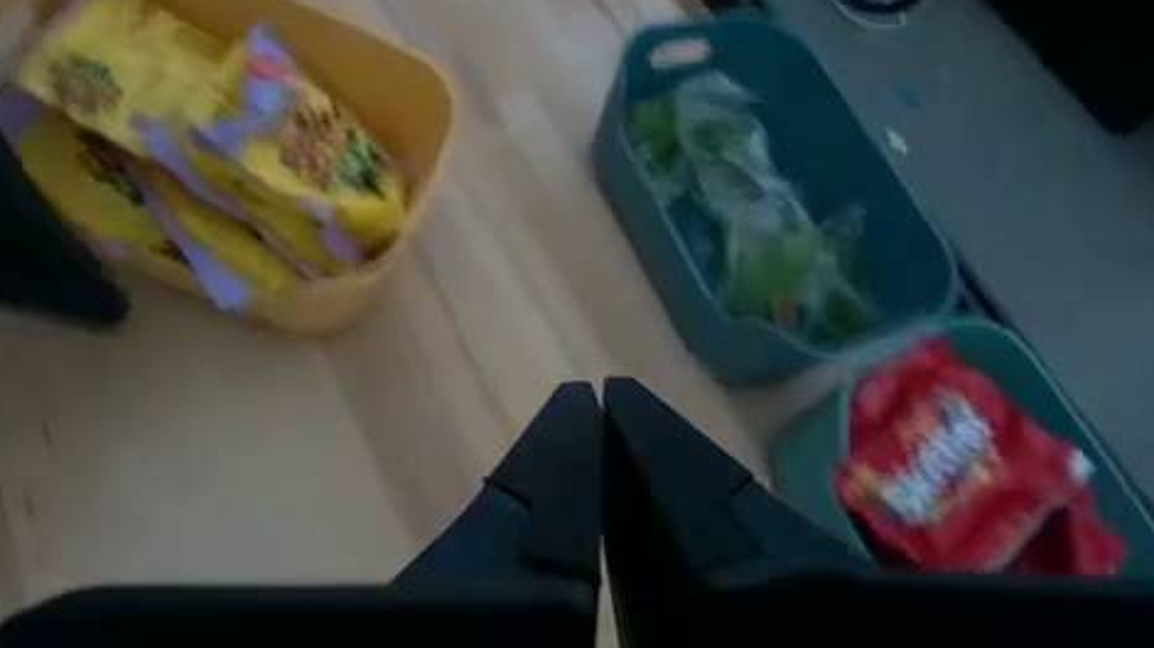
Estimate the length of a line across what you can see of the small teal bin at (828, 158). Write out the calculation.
Physical size ≈ 11.1 cm
Edges: (639, 255), (866, 132)
Apparent size = √((866 - 639)² + (255 - 132)²) = 258 px
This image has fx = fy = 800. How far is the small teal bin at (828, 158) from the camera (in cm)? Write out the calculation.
Distance = focal length × physical size / apparent size = 800 × 11.1 / 258 = 34.4 cm
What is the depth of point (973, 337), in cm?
30.2
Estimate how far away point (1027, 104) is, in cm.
193.1
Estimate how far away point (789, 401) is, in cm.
33.5
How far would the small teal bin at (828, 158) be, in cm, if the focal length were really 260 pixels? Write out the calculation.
Distance = focal length × physical size / apparent size = 260 × 11.1 / 258 = 11.2 cm
